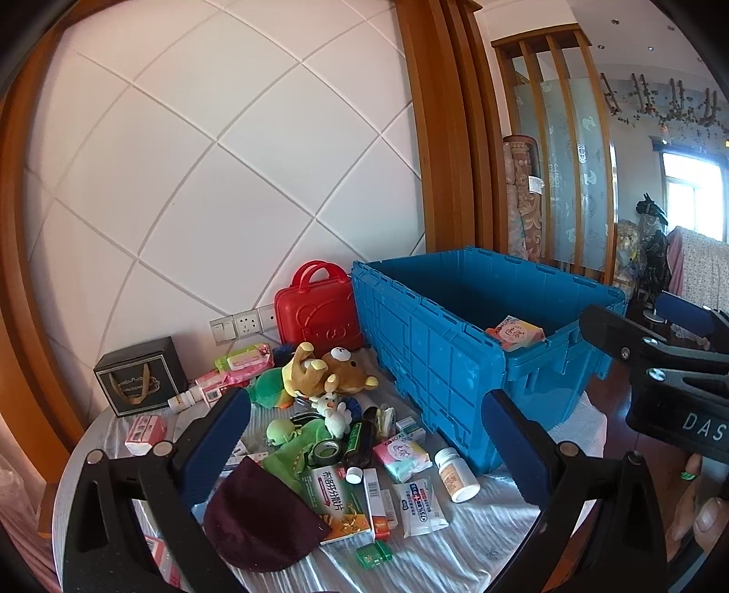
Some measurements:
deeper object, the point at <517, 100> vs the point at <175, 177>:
point at <517, 100>
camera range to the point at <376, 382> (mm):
635
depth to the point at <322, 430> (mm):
525
